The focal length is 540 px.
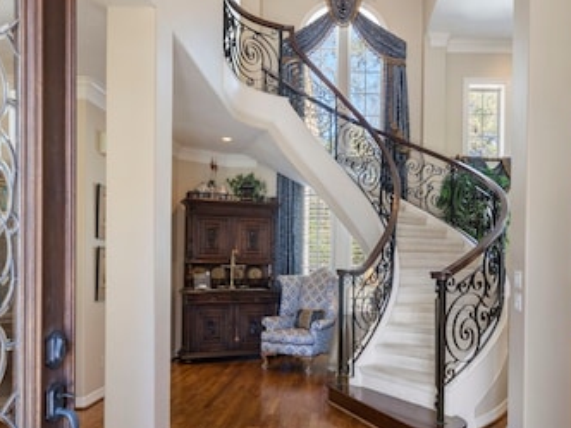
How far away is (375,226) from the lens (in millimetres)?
6593

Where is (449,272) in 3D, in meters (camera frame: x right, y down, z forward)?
(1.23, 0.44, 3.91)

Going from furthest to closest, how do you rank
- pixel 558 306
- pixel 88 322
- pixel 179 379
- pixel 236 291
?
pixel 236 291 > pixel 179 379 > pixel 88 322 > pixel 558 306

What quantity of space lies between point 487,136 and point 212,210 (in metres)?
4.21

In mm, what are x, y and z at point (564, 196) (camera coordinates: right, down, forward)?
(1863, -114, 3469)

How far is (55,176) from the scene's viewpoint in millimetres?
1335

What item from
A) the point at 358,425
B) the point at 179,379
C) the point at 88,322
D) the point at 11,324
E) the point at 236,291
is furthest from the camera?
the point at 236,291

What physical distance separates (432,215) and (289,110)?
2.22 metres

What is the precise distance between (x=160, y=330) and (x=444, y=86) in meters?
6.06

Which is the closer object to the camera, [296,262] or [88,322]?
[88,322]

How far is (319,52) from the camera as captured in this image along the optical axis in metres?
8.56

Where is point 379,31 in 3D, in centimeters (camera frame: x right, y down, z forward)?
(143, -270, 832)

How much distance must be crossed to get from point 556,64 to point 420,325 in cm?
267

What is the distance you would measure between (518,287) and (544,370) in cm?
57

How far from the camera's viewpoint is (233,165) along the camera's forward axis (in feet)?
27.3

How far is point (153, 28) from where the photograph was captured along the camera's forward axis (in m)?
3.84

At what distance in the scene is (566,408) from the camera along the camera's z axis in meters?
3.32

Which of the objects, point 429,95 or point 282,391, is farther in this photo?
point 429,95

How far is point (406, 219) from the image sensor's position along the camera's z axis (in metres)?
6.62

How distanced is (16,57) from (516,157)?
3.25 meters

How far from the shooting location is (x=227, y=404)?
5.02m

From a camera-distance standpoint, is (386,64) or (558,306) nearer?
(558,306)

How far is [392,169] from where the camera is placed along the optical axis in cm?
602
